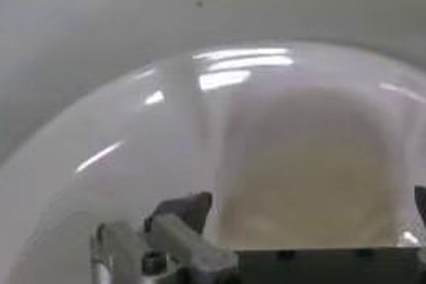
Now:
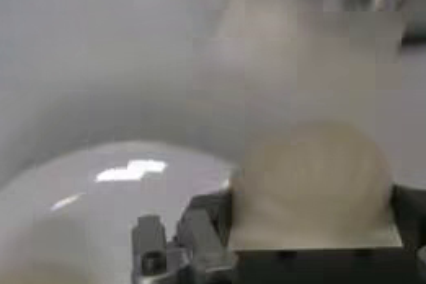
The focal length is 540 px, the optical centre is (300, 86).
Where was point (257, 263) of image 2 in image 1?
on the gripper
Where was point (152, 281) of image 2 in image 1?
on the gripper
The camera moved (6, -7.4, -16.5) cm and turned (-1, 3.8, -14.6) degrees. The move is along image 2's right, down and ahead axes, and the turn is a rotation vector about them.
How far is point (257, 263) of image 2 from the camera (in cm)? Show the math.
Match in image 1: it moves with the camera, so can't triangulate
Depth: about 16.3 cm
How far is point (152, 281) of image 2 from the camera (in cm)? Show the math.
Match in image 1: it moves with the camera, so can't triangulate
Depth: about 14.4 cm
